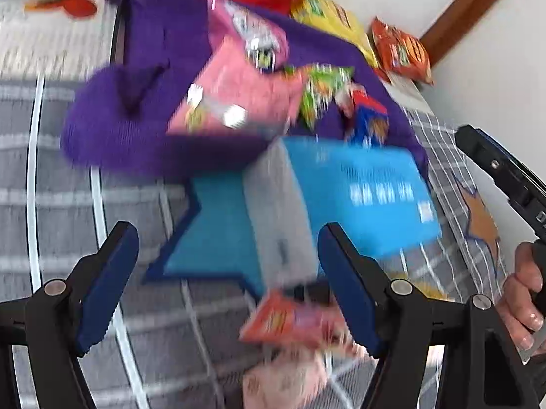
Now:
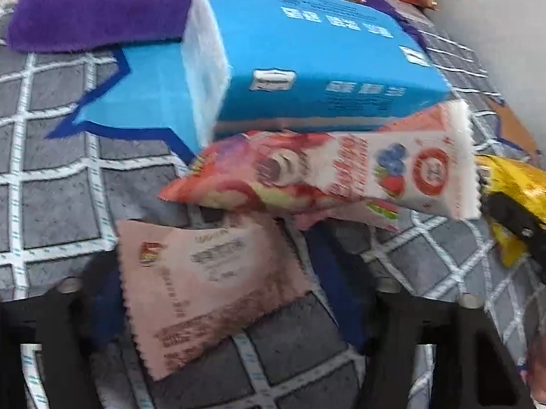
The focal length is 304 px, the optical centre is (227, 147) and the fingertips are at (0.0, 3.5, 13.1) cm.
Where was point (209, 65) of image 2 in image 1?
[289, 239]
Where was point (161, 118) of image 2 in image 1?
[233, 261]
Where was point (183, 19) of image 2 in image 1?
[252, 159]
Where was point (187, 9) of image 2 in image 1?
[258, 153]
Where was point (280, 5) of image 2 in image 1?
[348, 182]
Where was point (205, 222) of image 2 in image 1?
[273, 354]
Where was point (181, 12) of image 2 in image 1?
[251, 152]
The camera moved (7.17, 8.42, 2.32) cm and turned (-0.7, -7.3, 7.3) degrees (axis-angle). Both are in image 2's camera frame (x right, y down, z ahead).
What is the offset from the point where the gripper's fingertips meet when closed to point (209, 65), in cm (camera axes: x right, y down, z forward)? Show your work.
Match in image 1: (289, 239)
Lens distortion: small
Without the rotation = (289, 239) rotated by (0.7, 7.3, -7.3) degrees = (342, 227)
Disparity in y = 227 - 65 = 162 px
Pixels from centre = 227 - 147 = 80 px
Depth = (focal length · move down - pixels from centre · move ahead) / disparity = (304 · 8.42 - 80 · 2.32) / 162 = (2559.68 - 185.6) / 162 = 2374.08 / 162 = 14.7 cm
Right of the camera = (x - centre x) · depth / focal length = (209 - 227) · 14.7 / 304 = -0.9 cm
Down from the camera = (y - centre y) · depth / focal length = (65 - 147) · 14.7 / 304 = -4.0 cm
Offset = (right, down, depth) - fingertips = (-0.9, -4.0, 14.7) - (0.0, 3.5, 13.1) = (-0.9, -7.5, 1.6) cm
Between the fingers? no
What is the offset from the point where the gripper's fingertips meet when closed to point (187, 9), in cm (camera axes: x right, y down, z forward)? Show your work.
Match in image 1: (258, 153)
Lens distortion: too large to triangulate
Estimated depth ≈ 18.0 cm
Right of the camera ≈ -2.6 cm
Down from the camera ≈ -8.9 cm
Offset = (right, down, depth) - fingertips = (-2.6, -8.9, 18.0) - (0.0, 3.5, 13.1) = (-2.6, -12.4, 4.9) cm
Between the fingers? no
